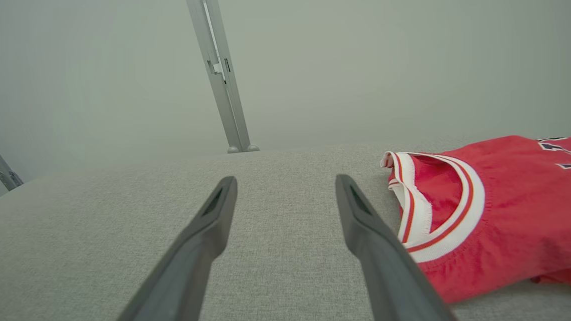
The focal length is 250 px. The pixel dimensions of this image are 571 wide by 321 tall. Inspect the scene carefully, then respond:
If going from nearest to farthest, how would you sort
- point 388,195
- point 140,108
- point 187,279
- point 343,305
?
point 187,279
point 343,305
point 388,195
point 140,108

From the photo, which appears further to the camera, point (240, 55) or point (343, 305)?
point (240, 55)

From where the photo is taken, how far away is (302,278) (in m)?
0.22

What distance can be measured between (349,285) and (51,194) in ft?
1.76

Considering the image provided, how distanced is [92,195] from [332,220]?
0.40m

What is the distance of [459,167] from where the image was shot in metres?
0.24

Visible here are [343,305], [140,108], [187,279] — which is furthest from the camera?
[140,108]

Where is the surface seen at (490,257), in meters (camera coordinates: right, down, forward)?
(0.148, 0.070, 0.177)

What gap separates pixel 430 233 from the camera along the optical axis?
19.6 centimetres

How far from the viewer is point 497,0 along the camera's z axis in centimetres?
54.5

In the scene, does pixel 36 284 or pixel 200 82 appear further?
pixel 200 82

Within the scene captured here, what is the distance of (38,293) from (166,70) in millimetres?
622

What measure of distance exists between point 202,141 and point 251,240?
619 mm

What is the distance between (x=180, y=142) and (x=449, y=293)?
814 mm

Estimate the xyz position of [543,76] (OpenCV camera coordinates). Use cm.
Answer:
(64.9, -21.0, 60.9)

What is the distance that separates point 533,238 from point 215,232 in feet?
0.71

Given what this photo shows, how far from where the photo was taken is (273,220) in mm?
285

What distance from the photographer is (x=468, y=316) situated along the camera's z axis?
177mm

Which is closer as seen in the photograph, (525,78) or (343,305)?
(343,305)

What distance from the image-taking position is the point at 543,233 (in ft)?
0.55

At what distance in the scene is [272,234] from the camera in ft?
0.88

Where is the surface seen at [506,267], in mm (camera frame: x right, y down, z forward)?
(154, 75, 170)

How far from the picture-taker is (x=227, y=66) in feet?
2.24
